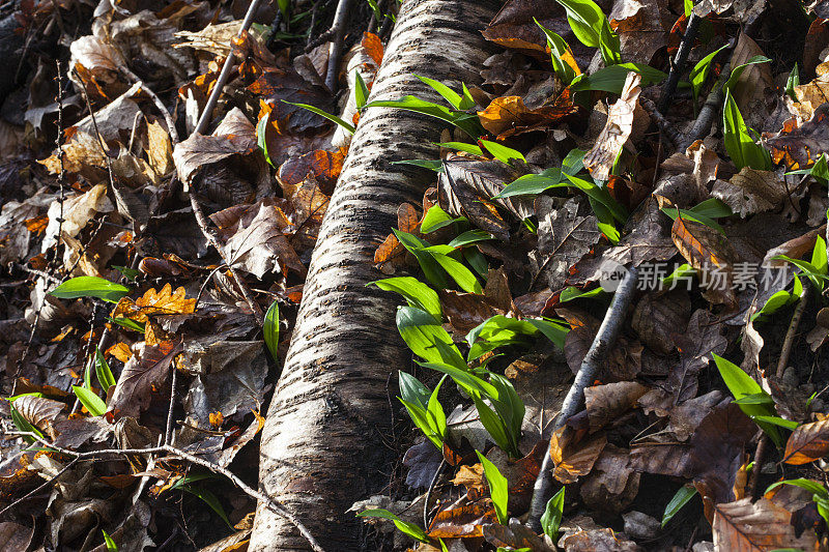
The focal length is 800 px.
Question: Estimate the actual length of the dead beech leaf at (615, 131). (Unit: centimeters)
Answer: 12.0 cm

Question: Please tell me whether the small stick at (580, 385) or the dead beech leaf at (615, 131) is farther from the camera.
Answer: the dead beech leaf

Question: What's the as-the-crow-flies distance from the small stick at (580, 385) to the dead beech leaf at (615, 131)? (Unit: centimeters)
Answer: 28.8 cm

